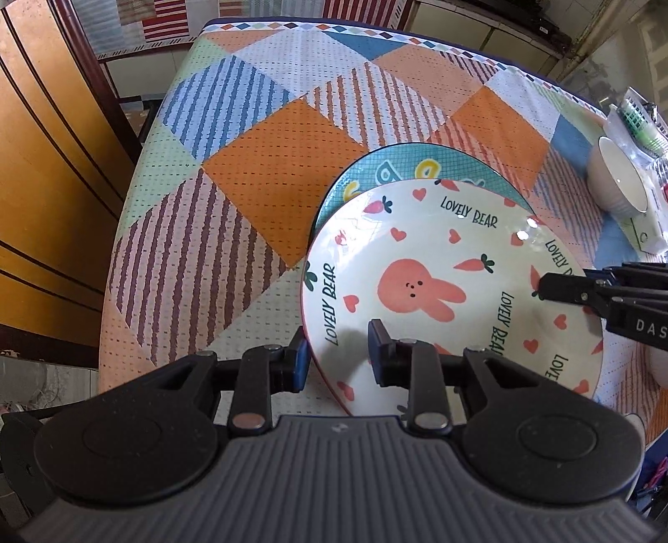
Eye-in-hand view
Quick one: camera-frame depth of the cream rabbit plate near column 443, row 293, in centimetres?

19.6 centimetres.

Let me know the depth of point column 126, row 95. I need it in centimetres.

106.0 centimetres.

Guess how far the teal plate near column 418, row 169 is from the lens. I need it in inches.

9.3 inches.

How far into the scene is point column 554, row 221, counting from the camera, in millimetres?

283 millimetres.

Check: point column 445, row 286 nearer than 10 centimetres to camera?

No.

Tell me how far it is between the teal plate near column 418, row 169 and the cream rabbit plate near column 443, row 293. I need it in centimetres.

10.1 centimetres.

